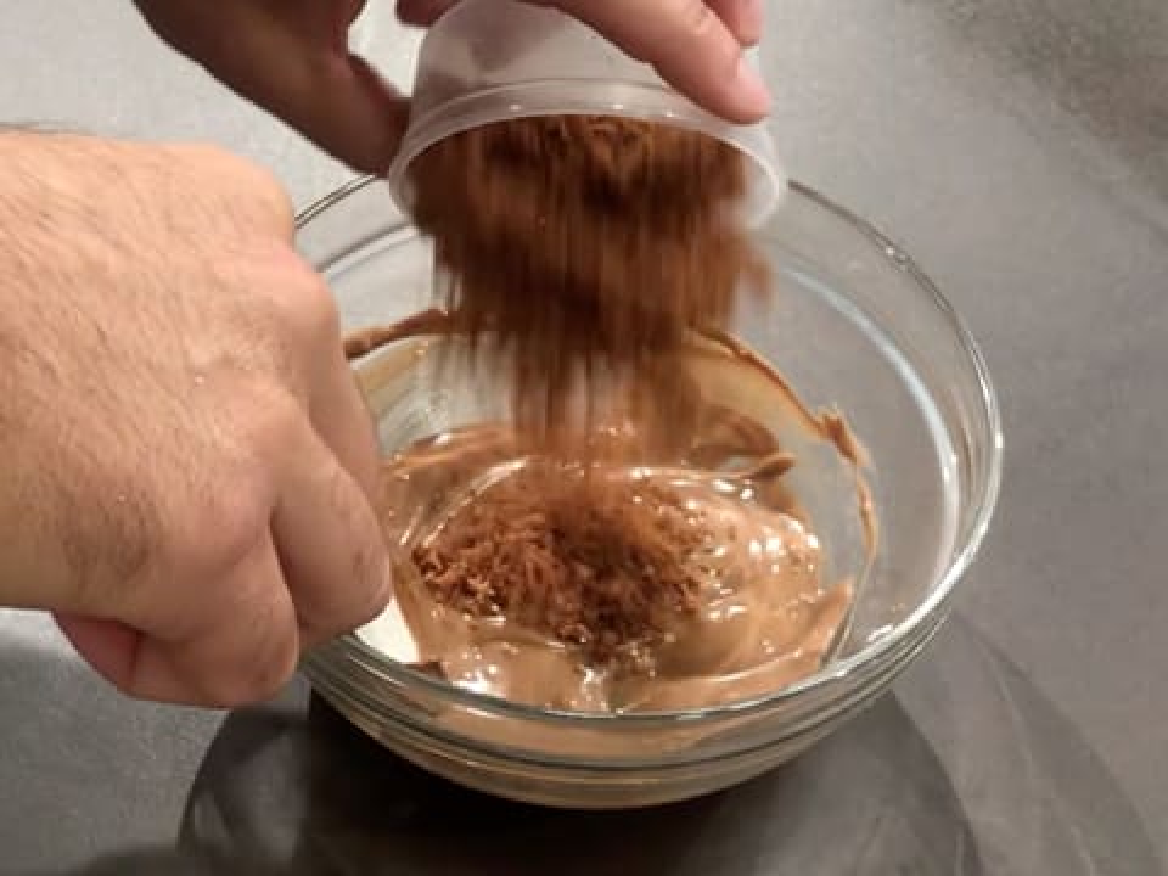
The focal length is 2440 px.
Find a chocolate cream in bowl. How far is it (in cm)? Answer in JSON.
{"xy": [616, 546], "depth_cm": 70.9}
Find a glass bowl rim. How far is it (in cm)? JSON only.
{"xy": [816, 677], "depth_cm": 62.1}
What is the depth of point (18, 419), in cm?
52.2
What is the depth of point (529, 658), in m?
0.694
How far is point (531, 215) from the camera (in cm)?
65.5
